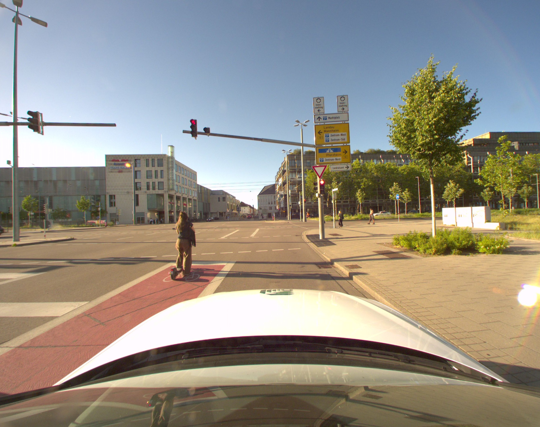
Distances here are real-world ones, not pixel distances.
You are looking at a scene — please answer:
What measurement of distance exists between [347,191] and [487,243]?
64.9m

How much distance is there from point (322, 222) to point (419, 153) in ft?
67.0

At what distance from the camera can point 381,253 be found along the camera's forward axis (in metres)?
6.64

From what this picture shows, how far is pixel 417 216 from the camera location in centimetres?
3133

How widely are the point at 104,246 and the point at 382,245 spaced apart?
42.7ft

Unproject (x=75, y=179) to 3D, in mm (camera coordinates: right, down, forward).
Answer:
(-58788, -9592, 59753)

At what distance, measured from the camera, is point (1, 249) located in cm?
960

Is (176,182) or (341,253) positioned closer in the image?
(341,253)

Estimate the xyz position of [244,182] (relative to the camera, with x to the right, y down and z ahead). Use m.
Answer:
(-4.98, -4.91, 34.10)

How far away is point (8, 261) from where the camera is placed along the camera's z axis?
691 cm

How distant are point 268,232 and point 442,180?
69113 mm

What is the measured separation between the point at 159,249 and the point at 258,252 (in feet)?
15.1

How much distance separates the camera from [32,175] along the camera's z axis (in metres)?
58.8

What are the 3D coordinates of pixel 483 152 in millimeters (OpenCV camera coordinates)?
(72419, -20385, 69951)

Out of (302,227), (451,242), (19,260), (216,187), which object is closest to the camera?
(451,242)

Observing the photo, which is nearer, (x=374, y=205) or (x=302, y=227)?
(x=302, y=227)

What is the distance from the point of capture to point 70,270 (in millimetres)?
5650

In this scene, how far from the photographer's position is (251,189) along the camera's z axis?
34.3 meters

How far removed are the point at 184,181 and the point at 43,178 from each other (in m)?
37.9

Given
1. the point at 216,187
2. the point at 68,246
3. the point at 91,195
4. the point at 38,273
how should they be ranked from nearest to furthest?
the point at 38,273, the point at 68,246, the point at 216,187, the point at 91,195

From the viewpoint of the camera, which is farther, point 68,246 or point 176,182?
point 176,182

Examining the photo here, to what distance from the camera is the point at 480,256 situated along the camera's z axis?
18.3 feet

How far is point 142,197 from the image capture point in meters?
61.0
